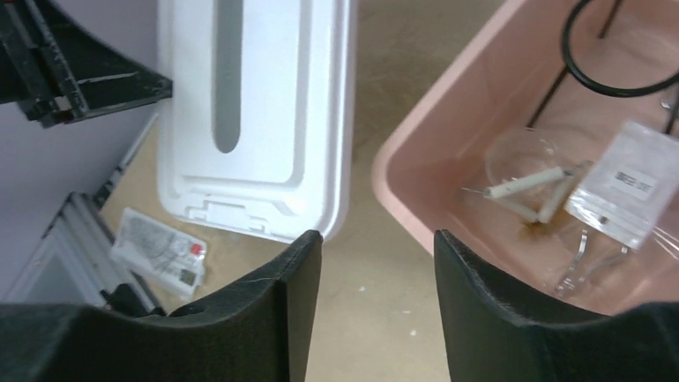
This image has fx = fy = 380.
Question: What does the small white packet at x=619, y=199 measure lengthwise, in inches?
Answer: 3.6 inches

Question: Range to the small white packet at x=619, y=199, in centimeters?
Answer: 29.0 centimeters

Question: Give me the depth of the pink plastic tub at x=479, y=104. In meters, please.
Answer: 0.307 meters

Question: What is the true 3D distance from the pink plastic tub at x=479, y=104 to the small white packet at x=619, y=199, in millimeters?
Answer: 130 millimeters

